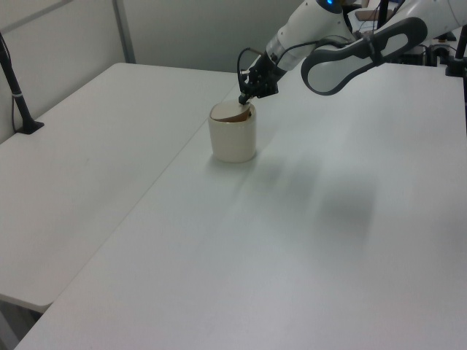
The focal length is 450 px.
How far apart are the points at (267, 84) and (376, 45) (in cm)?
32.7
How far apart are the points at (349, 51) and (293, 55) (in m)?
0.16
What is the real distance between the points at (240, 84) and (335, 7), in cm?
30.3
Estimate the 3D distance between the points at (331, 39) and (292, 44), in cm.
8.7
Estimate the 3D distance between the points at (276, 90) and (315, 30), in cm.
23.3
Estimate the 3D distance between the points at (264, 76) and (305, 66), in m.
0.16
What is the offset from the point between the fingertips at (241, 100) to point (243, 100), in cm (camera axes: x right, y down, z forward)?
0.6, 0.3, -1.7
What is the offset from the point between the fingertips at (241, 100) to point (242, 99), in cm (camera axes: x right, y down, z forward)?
0.4, 0.1, -2.0
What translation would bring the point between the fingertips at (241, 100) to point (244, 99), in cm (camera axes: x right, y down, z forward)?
0.9, 0.1, -1.9
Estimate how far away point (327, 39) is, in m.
0.98
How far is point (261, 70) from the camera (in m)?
1.08
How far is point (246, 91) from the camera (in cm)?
116.4
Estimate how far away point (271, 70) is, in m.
1.07
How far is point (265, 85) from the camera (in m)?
1.14
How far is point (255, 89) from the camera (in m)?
1.16
